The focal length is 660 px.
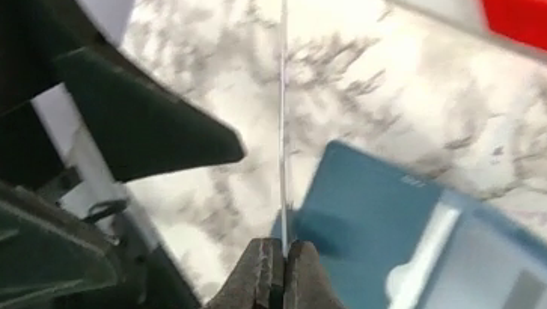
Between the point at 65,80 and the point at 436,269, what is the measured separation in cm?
18.6

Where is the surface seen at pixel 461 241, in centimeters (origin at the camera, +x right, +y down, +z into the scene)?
(8.5, 4.0, 29.0)

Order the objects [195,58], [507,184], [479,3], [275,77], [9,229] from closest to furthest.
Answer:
[9,229] < [479,3] < [507,184] < [275,77] < [195,58]

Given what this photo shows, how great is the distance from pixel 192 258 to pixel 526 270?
31.6 centimetres

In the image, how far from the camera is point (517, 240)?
0.898 feet

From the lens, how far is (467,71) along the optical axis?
321 mm

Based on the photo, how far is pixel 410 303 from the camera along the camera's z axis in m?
0.31

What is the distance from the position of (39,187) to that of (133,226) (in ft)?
1.06

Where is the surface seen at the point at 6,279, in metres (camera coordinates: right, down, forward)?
(-0.087, 0.041, 0.219)

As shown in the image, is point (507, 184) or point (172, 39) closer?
point (507, 184)

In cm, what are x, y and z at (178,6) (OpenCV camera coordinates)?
(-8.8, -13.8, 62.1)

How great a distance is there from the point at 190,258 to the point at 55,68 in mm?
269

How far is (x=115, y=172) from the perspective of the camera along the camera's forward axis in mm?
302

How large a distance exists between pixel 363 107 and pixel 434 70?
0.06 meters

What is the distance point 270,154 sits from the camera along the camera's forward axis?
45.5 centimetres

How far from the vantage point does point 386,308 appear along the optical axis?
0.32m

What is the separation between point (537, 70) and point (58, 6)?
21.0 cm

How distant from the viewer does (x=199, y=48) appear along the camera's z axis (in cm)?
56.8

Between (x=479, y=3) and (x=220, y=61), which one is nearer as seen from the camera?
(x=479, y=3)

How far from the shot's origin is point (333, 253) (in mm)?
322

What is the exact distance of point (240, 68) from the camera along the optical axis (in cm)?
50.8

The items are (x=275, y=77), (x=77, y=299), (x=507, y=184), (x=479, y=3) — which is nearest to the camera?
(x=479, y=3)

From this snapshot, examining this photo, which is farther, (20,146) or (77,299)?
(77,299)
